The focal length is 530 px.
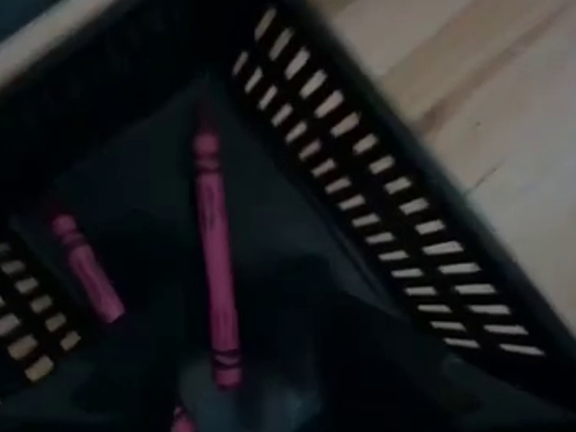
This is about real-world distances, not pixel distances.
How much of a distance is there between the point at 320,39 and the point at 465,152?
0.281ft

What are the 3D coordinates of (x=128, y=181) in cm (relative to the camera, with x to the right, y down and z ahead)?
(-5.1, -1.1, 16.3)

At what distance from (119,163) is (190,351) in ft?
0.210

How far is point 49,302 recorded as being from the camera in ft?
0.483

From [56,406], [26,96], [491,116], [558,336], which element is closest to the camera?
[56,406]

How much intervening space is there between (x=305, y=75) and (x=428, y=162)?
3.8cm

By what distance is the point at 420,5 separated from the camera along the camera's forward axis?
19.1cm

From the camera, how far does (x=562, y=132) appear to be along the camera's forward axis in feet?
0.658

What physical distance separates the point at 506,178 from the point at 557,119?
0.094ft

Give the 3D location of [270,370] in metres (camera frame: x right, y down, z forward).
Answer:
(-0.006, 0.050, 0.171)

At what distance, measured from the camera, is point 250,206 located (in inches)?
6.79

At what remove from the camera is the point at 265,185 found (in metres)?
0.174

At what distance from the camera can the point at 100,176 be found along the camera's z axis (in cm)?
16.1

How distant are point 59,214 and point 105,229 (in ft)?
0.049

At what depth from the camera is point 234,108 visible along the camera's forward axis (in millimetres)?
172

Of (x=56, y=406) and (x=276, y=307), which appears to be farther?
(x=276, y=307)

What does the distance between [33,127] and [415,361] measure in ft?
0.342

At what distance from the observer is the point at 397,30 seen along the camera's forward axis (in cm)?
18.8

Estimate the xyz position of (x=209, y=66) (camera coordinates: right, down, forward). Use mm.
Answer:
(-25, -48, 166)

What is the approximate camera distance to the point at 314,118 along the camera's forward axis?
150 mm

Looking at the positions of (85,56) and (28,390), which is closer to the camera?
(28,390)

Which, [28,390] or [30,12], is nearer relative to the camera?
[28,390]

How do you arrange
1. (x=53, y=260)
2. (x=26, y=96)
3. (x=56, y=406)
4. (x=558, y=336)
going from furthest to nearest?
(x=53, y=260) > (x=558, y=336) > (x=26, y=96) > (x=56, y=406)
